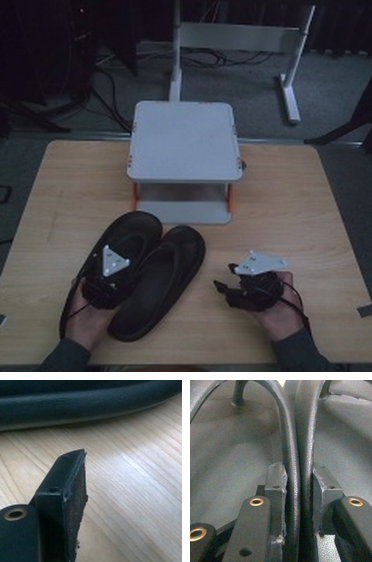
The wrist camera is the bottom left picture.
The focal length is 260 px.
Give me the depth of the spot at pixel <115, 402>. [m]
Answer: 0.150 m
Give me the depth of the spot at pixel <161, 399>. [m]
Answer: 0.158 m
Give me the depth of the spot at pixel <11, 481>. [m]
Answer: 0.157 m
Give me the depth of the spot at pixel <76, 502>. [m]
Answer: 0.086 m
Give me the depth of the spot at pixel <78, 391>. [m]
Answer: 0.150 m
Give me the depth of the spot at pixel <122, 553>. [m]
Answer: 0.133 m
